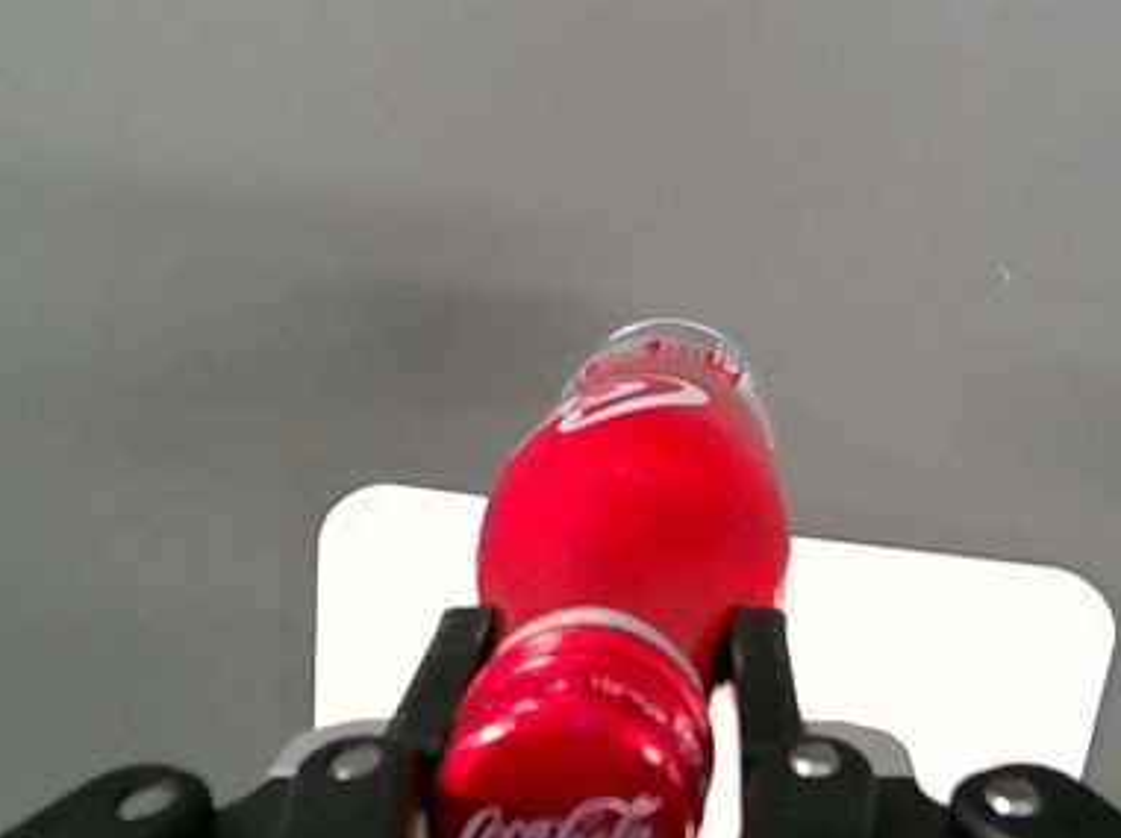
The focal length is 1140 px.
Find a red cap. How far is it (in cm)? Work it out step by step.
Position in the image: (575, 765)
Edge pixels: (449, 745), (702, 803)
Apparent span = √((702 - 449)² + (803 - 745)²) = 260 px
Physical span ≈ 2.6 cm
Distance from the camera = focal length · physical span / apparent span = 1140 · 2.6 / 260 = 11.4 cm
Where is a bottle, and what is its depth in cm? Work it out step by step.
Position in the image: (634, 527)
Edge pixels: (479, 585), (714, 663)
Apparent span = √((714 - 479)² + (663 - 585)²) = 248 px
Physical span ≈ 3.4 cm
Distance from the camera = focal length · physical span / apparent span = 1140 · 3.4 / 248 = 15.6 cm
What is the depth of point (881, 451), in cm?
52.0
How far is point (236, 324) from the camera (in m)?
0.518
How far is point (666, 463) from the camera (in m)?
0.168
